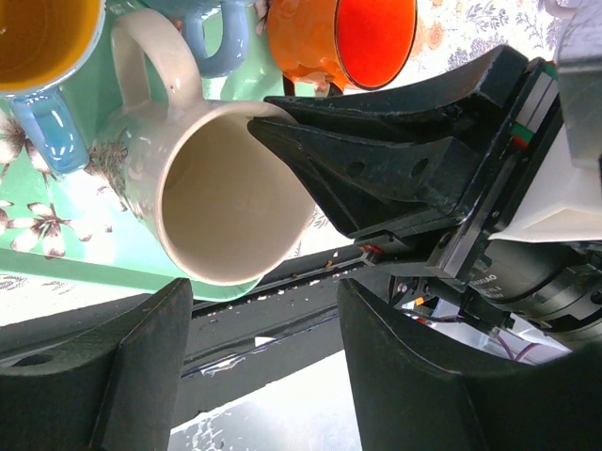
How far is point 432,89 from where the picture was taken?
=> 15 centimetres.
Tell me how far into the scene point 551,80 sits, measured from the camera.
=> Depth: 13 centimetres.
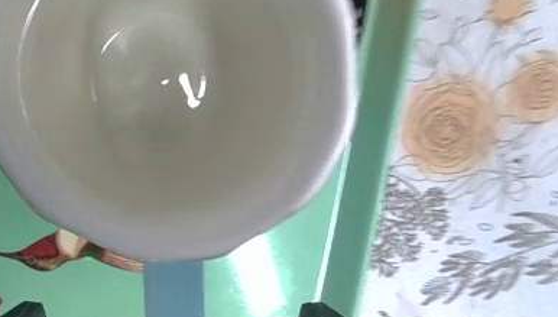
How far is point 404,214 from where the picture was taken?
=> 28 centimetres.
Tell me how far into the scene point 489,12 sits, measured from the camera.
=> Depth: 27 centimetres.
